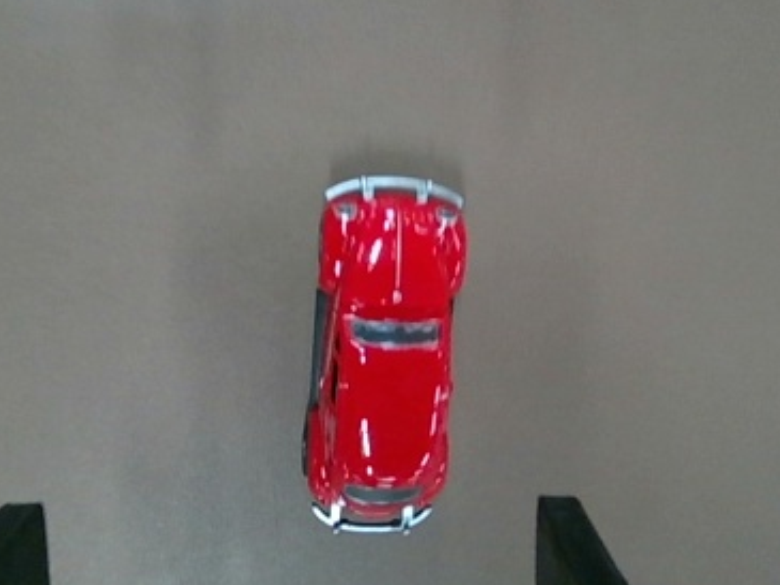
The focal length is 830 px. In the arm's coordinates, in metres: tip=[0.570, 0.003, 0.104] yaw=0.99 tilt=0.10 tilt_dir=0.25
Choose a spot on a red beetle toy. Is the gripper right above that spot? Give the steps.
Red beetle toy: at (385, 355)
Going straight down, the gripper lands at: (293, 347)
Offset right in the picture ≈ 0.026 m
Offset up in the picture ≈ 0.008 m
Picture right, in the arm's axes = (cos(yaw), sin(yaw)) = (cos(0.99), sin(0.99)) = (0.549, 0.836)
Picture up, in the arm's axes = (-sin(yaw), cos(yaw)) = (-0.836, 0.549)
Move = offset right × picture right + offset up × picture up = 0.026 × (0.549, 0.836) + 0.008 × (-0.836, 0.549) = (0.008, 0.026) m
Goal = tip + move = (0.570, 0.003) + (0.008, 0.026) = (0.578, 0.029) m
Length of the move = √(0.008² + 0.026²) = 0.027 m
Lined up (within 0.02 m)? 0.027 ≥ 0.02, so no
